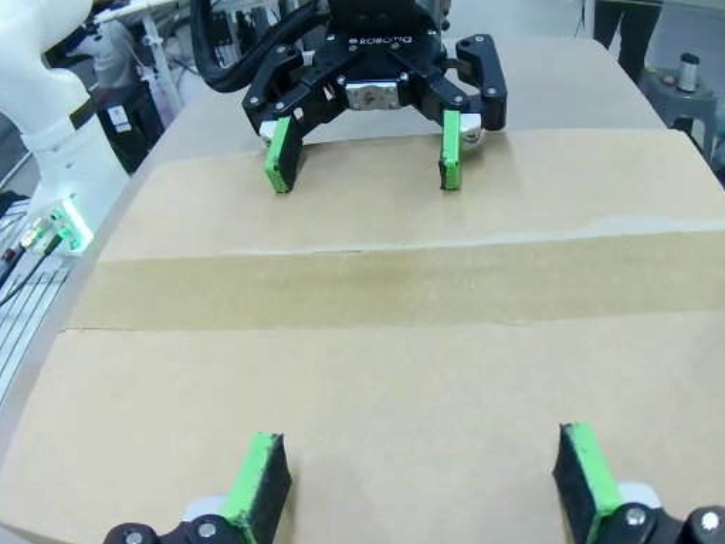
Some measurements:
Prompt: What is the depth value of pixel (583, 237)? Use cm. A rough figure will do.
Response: 23 cm

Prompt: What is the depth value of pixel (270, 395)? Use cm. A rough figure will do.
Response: 19 cm

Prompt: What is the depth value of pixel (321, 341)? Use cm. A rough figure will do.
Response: 21 cm

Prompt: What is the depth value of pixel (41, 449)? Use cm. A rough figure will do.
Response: 19 cm

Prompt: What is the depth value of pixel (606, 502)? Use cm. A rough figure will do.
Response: 11 cm

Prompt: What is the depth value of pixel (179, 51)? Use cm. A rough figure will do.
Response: 204 cm

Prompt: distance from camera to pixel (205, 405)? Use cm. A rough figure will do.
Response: 19 cm

